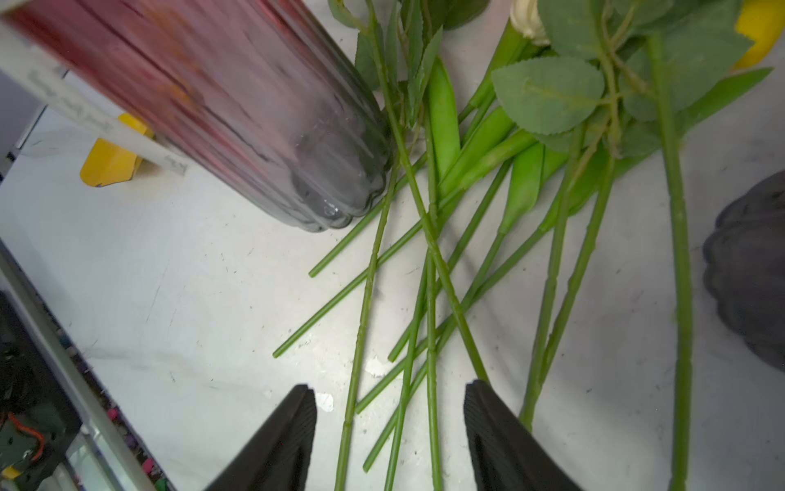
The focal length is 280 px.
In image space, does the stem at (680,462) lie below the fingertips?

yep

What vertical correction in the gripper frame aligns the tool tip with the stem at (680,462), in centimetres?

7.0 down

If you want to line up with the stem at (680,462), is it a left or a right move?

right

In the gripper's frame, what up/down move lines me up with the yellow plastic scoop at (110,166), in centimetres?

3.0 up

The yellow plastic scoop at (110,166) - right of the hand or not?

nope

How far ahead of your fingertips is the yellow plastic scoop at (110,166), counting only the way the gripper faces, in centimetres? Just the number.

19.8

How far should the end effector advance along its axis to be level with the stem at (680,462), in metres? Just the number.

0.017

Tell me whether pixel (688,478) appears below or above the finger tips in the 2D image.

below

